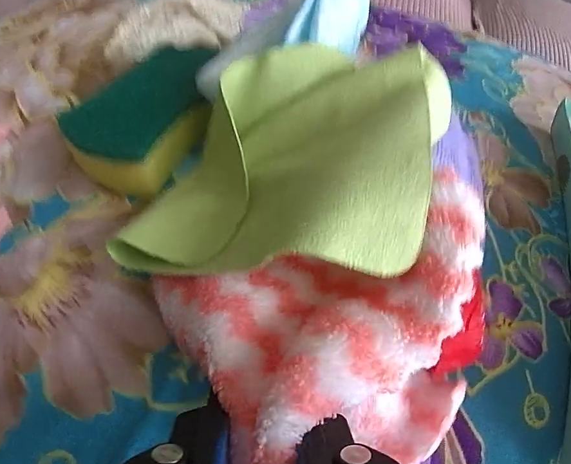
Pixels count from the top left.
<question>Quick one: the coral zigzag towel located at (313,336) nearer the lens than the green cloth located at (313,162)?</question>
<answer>yes</answer>
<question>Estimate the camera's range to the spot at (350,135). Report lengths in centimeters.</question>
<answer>12.6 cm</answer>
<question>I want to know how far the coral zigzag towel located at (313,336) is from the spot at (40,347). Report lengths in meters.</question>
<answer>0.117 m</answer>
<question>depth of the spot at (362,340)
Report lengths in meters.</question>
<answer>0.096 m</answer>
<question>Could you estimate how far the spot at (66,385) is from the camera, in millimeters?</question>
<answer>128 mm</answer>
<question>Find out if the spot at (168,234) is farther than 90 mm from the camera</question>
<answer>yes</answer>
